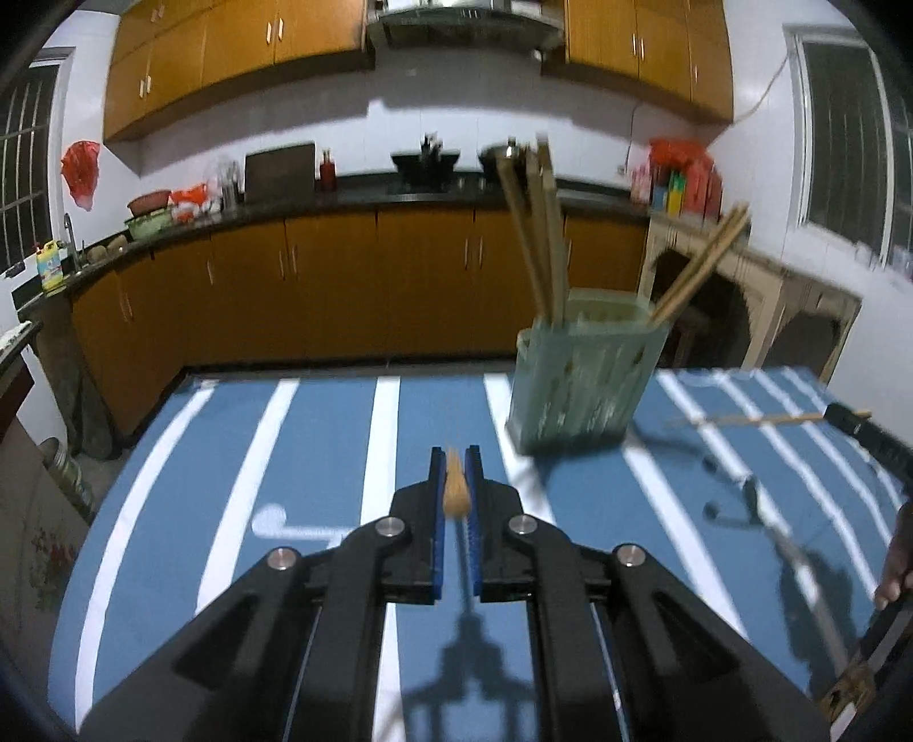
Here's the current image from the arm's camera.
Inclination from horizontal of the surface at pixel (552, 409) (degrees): 87
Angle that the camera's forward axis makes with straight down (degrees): 57
